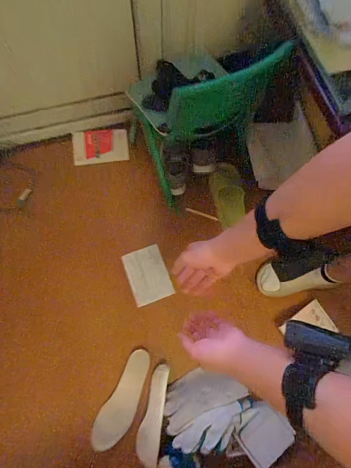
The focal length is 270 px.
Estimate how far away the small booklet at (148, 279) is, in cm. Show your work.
Edge pixels: (138, 249), (156, 301)
Physical span ≈ 18.4 cm
Apparent span = √((156 − 138)² + (301 − 249)²) = 55 px
Depth = focal length × physical span / apparent span = 270 × 18.4 / 55 = 90.3 cm
